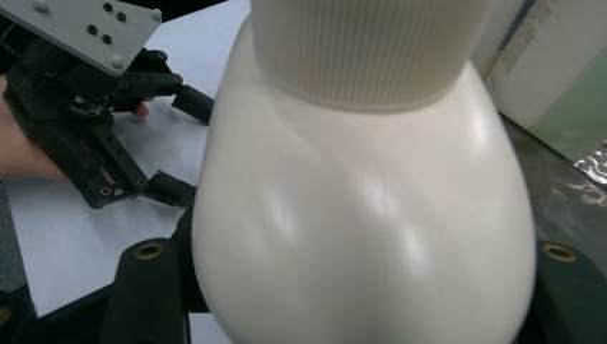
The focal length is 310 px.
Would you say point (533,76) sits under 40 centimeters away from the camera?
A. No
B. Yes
B
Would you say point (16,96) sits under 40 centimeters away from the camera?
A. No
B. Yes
B
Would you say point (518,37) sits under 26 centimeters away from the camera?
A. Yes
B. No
A
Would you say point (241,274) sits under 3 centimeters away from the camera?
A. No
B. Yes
A
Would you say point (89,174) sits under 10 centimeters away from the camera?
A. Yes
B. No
B
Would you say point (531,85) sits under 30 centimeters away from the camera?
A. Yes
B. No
A
